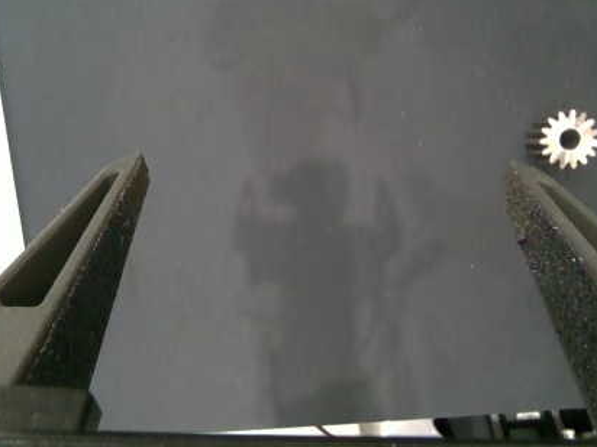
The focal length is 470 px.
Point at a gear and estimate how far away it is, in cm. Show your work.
Position in the image: (564, 142)
Endpoints: (539, 123), (595, 153)
Span in the image = √((595 - 539)² + (153 - 123)²) = 64 px
True span ≈ 4.5 cm
Distance = focal length × true span / span in the image = 470 × 4.5 / 64 = 33.0 cm
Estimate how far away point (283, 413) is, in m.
0.40
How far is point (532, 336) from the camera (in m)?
0.38
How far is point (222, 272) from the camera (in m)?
0.39
